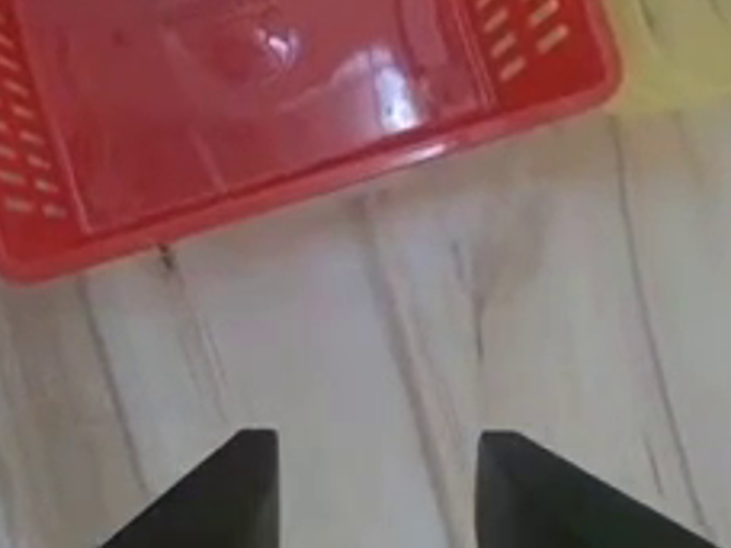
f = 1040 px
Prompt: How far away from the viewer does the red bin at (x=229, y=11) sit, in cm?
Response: About 29.4 cm from the camera.

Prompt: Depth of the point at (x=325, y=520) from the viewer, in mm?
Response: 288 mm, roughly.

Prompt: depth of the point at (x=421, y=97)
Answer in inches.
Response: It's roughly 11.7 in from the lens.

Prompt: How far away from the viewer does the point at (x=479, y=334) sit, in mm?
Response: Its depth is about 297 mm.

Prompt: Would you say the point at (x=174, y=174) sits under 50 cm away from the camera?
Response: yes

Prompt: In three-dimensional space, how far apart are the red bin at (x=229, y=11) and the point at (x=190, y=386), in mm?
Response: That's roughly 106 mm.

